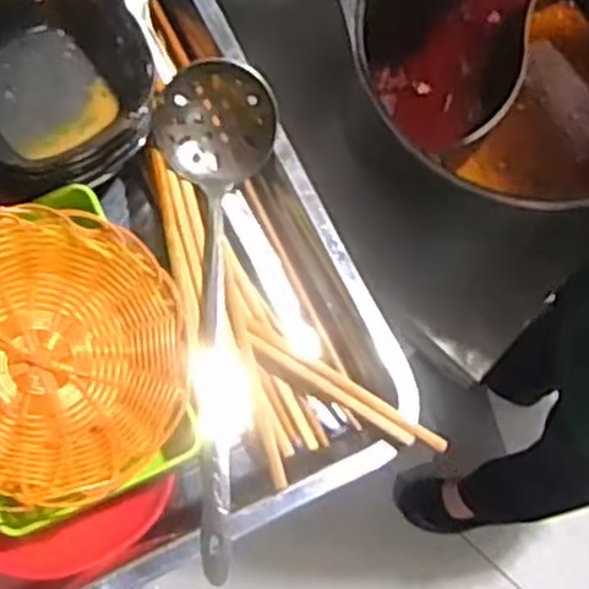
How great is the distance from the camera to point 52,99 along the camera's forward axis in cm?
47.4

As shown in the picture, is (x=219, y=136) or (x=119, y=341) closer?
(x=119, y=341)

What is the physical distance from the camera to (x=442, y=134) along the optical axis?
76.2 centimetres

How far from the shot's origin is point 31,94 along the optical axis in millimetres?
471

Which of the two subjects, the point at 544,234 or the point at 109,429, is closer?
the point at 109,429

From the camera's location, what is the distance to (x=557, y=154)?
2.562 ft

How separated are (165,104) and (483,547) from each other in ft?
3.842

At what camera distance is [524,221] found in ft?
2.526

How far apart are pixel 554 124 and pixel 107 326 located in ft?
1.650

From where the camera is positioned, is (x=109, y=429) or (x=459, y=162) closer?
(x=109, y=429)

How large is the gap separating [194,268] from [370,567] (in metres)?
1.120

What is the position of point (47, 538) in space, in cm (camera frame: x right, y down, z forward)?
(-14.0, 13.8, 44.4)

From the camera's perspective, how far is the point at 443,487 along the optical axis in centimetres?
143.5

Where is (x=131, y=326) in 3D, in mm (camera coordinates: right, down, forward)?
(-88, 18, 437)

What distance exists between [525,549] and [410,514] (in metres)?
0.207

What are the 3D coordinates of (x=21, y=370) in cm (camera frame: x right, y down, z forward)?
(-14.7, 4.1, 42.6)

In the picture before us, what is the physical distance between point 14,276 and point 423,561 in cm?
119.1

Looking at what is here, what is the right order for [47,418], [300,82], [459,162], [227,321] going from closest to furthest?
[47,418], [227,321], [459,162], [300,82]

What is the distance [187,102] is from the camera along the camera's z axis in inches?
19.77

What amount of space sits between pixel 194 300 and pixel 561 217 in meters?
0.419

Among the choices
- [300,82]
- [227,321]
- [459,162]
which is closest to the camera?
[227,321]

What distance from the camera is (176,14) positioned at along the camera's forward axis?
21.05 inches

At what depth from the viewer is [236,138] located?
0.513m
